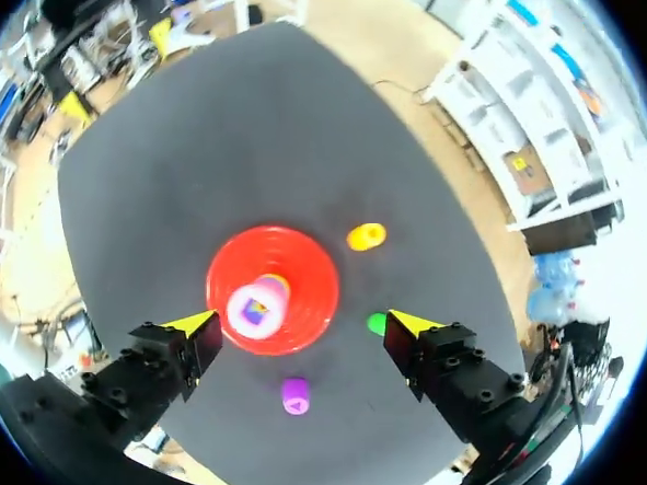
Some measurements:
Could you estimate how far pixel x=356, y=89 is from the camera in cm? -> Approx. 36.4 centimetres
What distance separates pixel x=417, y=117 from the camera in cm? -> Approx. 126.1 centimetres
Which is closer to where the photo was taken from, pixel x=412, y=321 or pixel x=388, y=217? -> Pixel x=412, y=321
Please compute the straight-line distance between pixel x=417, y=117 and pixel x=388, y=217. Give it in cm. -> Approx. 130.8 centimetres
depth of pixel x=335, y=92
Give it in cm. -> Approx. 35.6 centimetres
Can you tell how far pixel x=226, y=222 is from the camera in cm? -> Approx. 30.1 centimetres
Please estimate how far pixel x=226, y=222 lies from pixel x=356, y=89. Give it in cm. -> Approx. 33.5 centimetres
